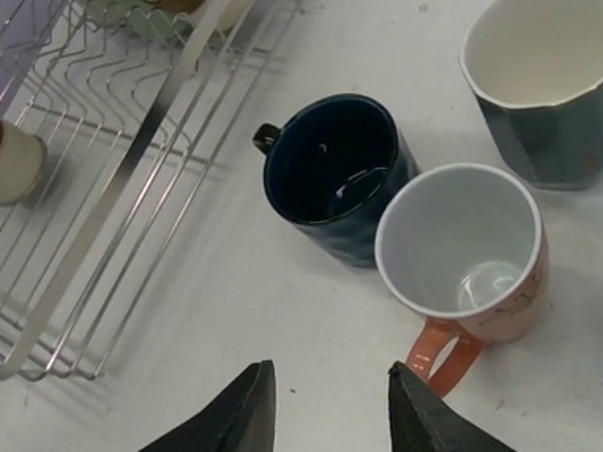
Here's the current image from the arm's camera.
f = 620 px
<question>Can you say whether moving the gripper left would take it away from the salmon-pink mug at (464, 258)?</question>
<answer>Yep.</answer>
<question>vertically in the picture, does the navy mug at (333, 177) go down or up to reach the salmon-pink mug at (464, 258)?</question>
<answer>Down.</answer>
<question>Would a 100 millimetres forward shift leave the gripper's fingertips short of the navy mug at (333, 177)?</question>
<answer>Yep.</answer>
